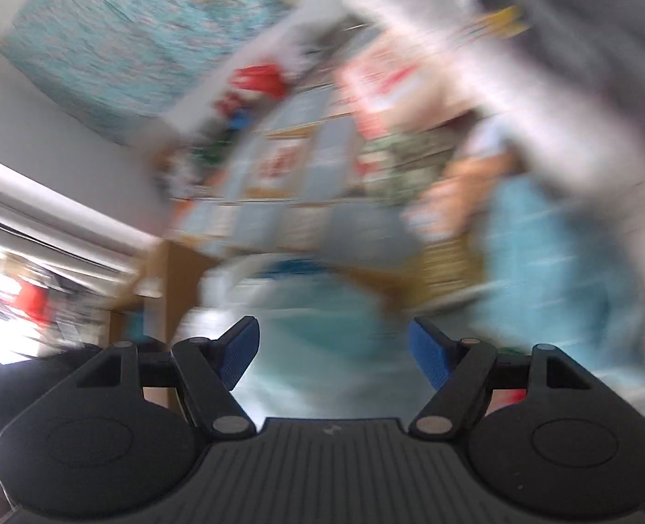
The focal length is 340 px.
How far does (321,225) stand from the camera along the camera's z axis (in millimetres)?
435

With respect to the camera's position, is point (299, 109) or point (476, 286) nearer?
point (476, 286)

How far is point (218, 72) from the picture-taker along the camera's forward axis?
1.608 metres

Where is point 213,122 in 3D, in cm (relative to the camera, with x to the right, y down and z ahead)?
(-64.3, -80.9, 183.3)

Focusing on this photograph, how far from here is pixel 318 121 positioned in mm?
513

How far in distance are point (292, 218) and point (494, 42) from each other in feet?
1.115

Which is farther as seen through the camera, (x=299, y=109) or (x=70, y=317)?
(x=70, y=317)

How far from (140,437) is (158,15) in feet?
6.681

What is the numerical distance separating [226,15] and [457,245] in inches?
69.68

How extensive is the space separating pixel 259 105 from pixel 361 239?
1599 mm

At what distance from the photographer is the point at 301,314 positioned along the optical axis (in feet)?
1.000

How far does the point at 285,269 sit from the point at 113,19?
1.947m

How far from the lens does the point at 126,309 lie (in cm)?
58.6

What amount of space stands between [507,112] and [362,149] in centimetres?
20.8

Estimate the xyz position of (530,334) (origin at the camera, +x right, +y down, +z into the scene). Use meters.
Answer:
(0.134, 0.048, 0.191)

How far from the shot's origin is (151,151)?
1.989 m

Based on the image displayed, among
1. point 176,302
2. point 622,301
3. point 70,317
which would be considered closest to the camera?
point 622,301

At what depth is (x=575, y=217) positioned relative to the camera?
19.4cm

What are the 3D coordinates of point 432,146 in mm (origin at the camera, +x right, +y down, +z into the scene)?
(108, -114, 315)

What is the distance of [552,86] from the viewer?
0.744 feet

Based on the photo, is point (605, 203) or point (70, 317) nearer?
point (605, 203)

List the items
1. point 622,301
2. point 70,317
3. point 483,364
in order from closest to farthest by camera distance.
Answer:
point 483,364
point 622,301
point 70,317

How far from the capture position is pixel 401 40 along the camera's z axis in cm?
35.9
